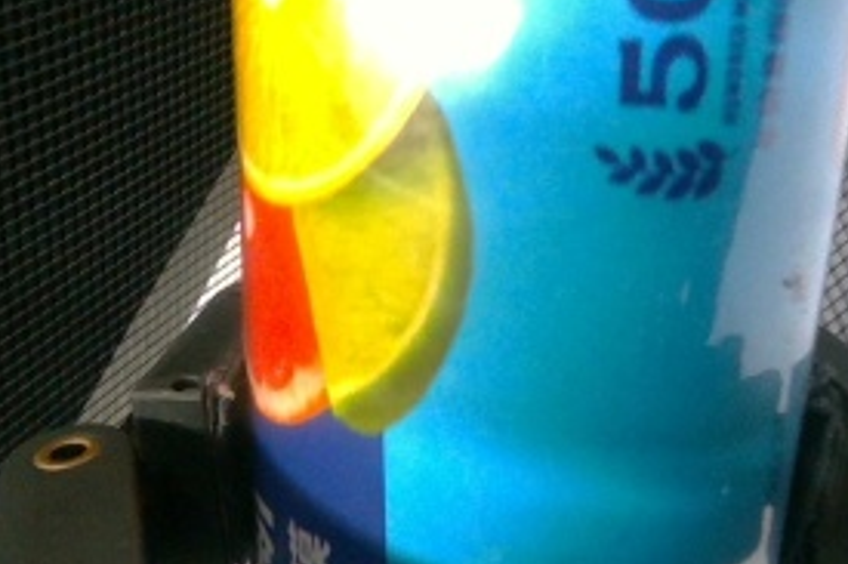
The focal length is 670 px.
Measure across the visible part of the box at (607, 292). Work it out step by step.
Real size ≈ 5.2 cm
Endpoints: (245, 292), (818, 292)
Size in the image = 818 − 245 = 573 px
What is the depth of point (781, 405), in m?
0.060
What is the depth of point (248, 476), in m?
0.073
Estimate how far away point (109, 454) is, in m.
0.065
